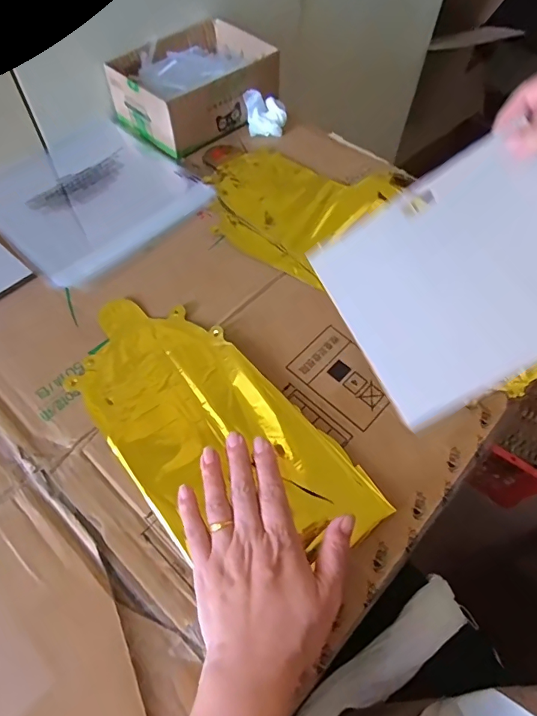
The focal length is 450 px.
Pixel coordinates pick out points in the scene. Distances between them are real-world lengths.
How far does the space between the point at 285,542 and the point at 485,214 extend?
11.46 inches

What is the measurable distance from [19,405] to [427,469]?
0.35 metres

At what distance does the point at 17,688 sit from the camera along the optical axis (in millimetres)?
289

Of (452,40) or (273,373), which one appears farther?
(452,40)

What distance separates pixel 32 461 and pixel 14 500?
0.03 meters

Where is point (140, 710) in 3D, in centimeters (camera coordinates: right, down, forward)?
(-8.1, 22.3, 28.6)

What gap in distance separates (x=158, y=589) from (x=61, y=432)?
0.15 metres

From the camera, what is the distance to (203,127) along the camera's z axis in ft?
1.83

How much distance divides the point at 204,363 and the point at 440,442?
215 millimetres

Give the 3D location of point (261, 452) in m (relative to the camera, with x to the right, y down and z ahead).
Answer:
(-0.005, 0.072, 0.346)

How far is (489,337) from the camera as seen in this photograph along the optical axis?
1.257 feet

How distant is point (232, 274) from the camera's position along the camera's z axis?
1.539 feet

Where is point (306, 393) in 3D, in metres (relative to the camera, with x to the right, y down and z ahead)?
(0.033, 0.031, 0.402)

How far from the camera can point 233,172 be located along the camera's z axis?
55.1 centimetres

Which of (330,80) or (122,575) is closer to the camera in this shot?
(122,575)

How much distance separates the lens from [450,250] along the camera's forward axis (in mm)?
380

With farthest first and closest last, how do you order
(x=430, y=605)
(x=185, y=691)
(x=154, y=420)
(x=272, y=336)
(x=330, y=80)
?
(x=330, y=80) → (x=430, y=605) → (x=272, y=336) → (x=154, y=420) → (x=185, y=691)

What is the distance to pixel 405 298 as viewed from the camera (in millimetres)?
404

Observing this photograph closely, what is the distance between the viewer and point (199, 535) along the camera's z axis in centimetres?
32.2

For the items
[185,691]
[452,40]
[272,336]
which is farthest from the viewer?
[452,40]

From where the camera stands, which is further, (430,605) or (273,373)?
(430,605)

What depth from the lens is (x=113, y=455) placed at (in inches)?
14.35

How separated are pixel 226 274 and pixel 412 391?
8.62 inches
